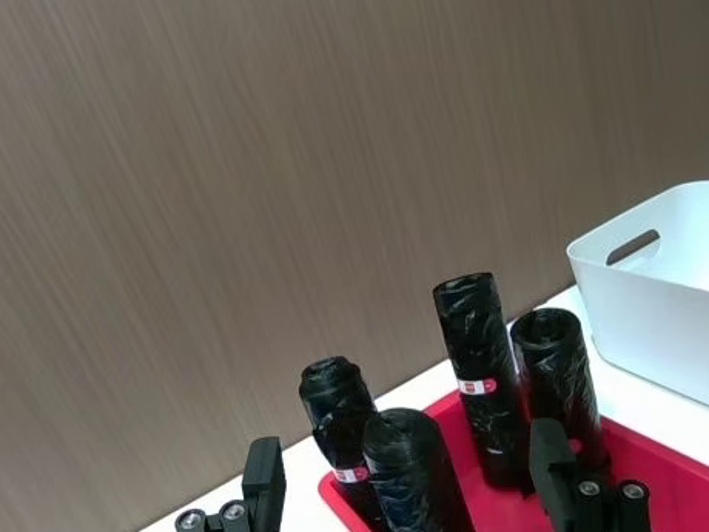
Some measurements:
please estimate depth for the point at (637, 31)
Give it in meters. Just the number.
0.679
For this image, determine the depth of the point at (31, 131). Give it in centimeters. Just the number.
46.2
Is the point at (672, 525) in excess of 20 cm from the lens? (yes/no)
yes
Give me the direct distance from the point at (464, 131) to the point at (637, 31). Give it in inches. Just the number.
10.3
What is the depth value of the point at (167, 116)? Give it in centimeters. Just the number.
49.8
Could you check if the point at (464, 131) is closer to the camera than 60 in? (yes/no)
yes
